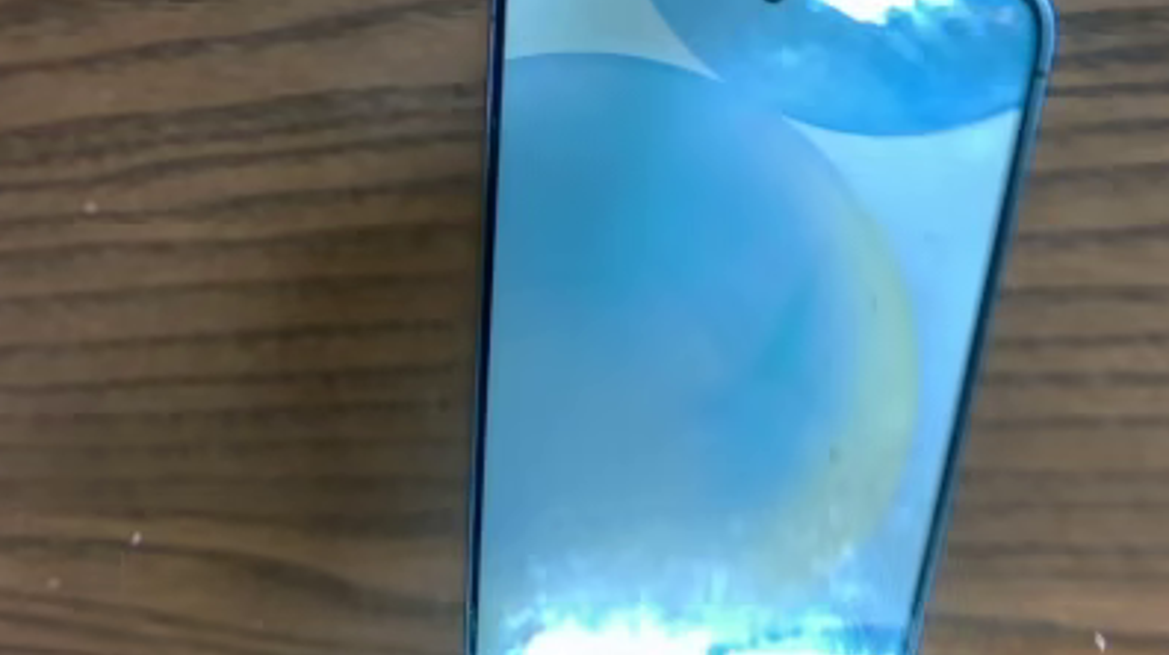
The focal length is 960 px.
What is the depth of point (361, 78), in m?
0.14
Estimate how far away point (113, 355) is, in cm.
15.6
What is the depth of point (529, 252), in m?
0.14
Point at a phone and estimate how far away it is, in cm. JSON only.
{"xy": [769, 98], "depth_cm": 13.1}
